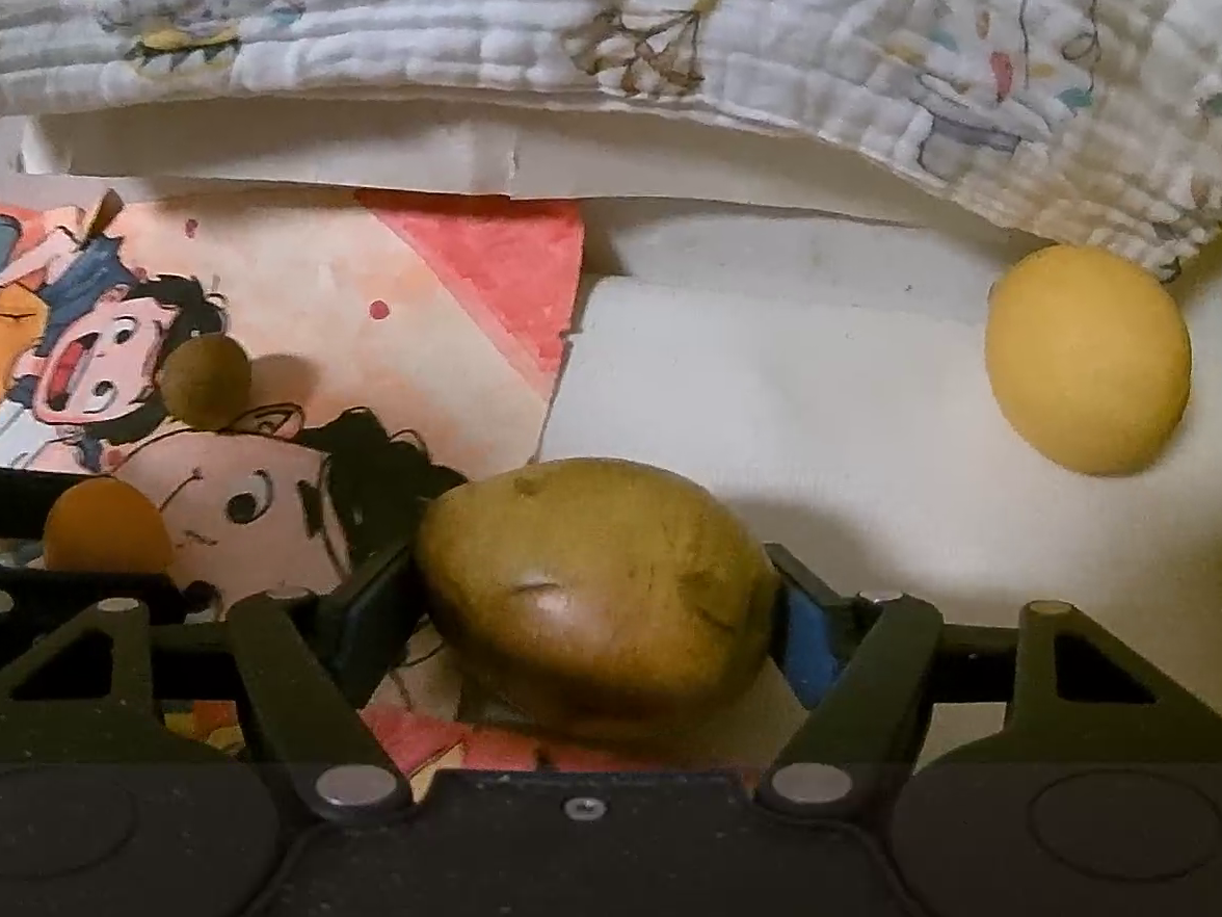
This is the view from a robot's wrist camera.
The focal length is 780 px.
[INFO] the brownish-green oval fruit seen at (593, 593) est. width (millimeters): 54
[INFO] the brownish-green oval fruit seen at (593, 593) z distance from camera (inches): 4
